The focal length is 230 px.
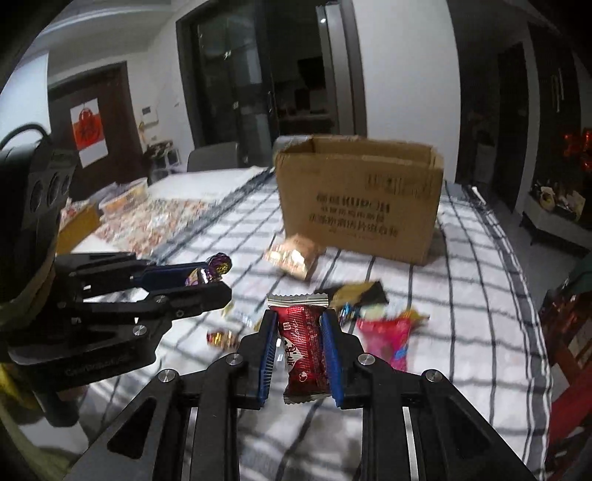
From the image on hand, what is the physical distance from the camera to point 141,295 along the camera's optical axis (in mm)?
318

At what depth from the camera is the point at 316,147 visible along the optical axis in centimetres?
41.0

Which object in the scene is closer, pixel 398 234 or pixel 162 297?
pixel 162 297

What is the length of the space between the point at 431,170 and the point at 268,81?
1.695 m

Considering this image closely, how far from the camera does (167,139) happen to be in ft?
6.216

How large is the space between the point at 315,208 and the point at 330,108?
5.078 ft

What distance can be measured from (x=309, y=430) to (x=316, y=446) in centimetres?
1.7

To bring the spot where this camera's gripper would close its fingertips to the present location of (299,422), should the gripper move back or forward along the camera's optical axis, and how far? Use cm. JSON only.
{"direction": "forward", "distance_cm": 3.4}

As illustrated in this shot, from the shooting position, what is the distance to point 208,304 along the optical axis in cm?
12.9

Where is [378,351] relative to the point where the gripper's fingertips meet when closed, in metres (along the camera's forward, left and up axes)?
(0.063, -0.073, -0.054)

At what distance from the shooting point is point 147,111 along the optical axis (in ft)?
5.404

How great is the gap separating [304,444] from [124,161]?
8.583ft

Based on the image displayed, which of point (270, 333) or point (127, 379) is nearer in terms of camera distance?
point (270, 333)

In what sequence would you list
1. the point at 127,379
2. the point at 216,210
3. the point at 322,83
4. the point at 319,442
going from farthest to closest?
the point at 322,83 → the point at 216,210 → the point at 127,379 → the point at 319,442

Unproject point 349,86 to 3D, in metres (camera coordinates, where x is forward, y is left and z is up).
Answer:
(1.163, -0.322, 1.097)

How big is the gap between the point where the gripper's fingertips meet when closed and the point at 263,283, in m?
0.195

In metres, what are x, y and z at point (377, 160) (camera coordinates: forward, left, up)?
(0.241, -0.092, 0.111)

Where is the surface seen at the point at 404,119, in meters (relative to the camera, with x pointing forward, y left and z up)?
(1.090, -0.629, 0.816)

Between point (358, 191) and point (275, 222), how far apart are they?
21.6 cm

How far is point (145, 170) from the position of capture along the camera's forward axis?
6.282 ft

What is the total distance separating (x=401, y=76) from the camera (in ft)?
3.021

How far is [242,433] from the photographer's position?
156 millimetres

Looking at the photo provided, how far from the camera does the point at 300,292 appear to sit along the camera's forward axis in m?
0.296

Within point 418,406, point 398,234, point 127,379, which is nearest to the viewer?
point 418,406

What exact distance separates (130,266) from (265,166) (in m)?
1.881

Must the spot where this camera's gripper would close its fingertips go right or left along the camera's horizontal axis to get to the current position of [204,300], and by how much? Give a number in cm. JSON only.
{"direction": "left", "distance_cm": 5.8}
